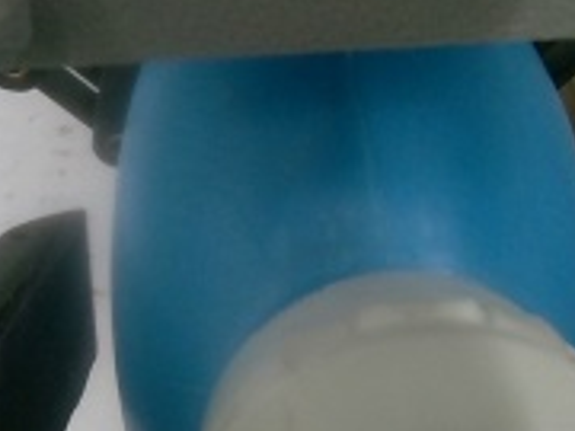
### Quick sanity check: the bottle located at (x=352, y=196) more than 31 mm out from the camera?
yep

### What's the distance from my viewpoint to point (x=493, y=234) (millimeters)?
75 mm

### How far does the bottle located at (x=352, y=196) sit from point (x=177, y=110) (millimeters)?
23 mm

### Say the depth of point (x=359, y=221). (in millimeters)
71 mm

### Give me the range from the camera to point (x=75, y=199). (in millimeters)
312 mm

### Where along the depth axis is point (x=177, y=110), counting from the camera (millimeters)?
80 mm

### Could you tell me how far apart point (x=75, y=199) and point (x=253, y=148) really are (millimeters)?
256 mm

